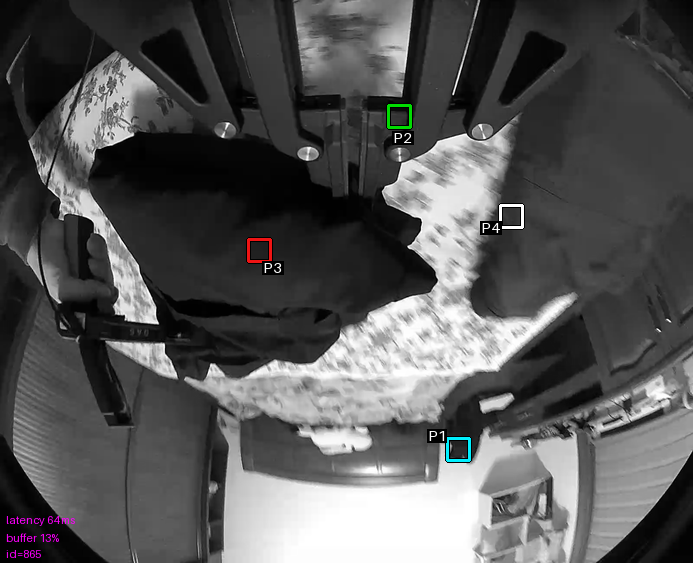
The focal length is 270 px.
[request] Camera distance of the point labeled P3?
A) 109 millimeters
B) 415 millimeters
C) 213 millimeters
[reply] A)
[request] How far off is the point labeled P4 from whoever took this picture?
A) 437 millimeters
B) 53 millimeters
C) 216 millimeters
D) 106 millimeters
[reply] C)
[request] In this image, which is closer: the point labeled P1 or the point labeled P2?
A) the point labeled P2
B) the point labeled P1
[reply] A)
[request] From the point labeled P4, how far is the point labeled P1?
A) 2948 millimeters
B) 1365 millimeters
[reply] B)
